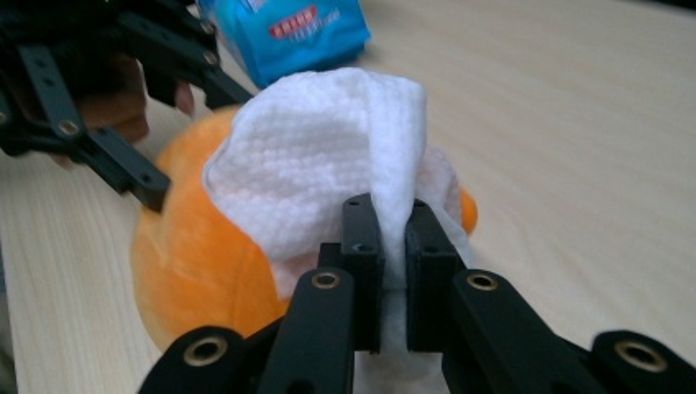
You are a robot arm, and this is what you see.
Along the camera's viewing axis, point x=235, y=204 is 10.3 centimeters out.
The photo places the plush toy at x=197, y=263 at a depth of 11.2 centimeters.
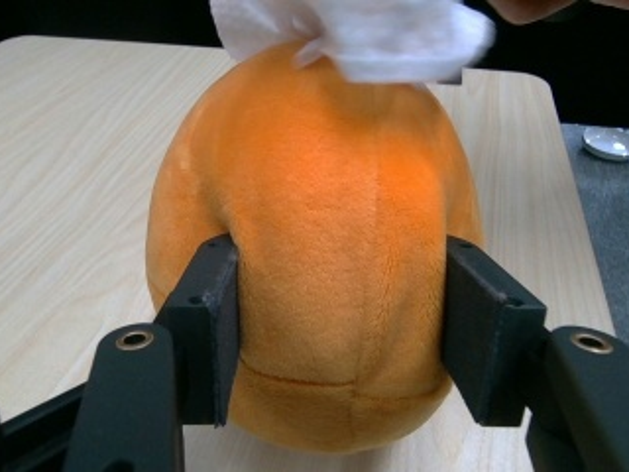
Along the camera's viewing axis, point x=604, y=91 is 118.9 centimeters out.
The photo places point x=614, y=97 at a depth of 120.2 centimeters.
